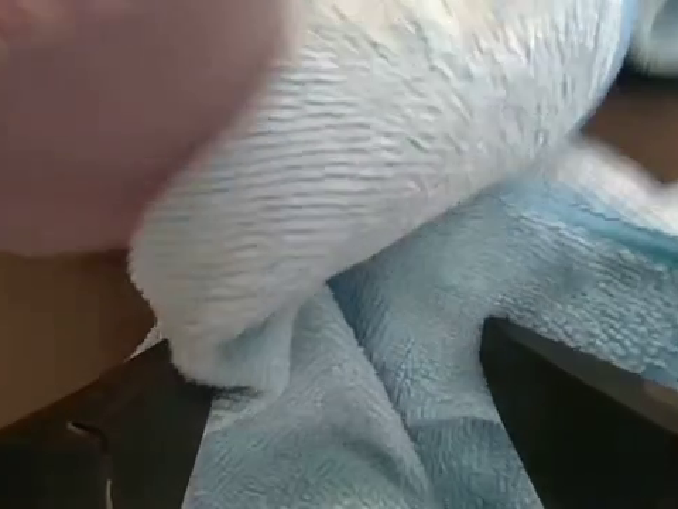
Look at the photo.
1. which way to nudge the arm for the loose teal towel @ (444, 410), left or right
Pretty sure it's right.
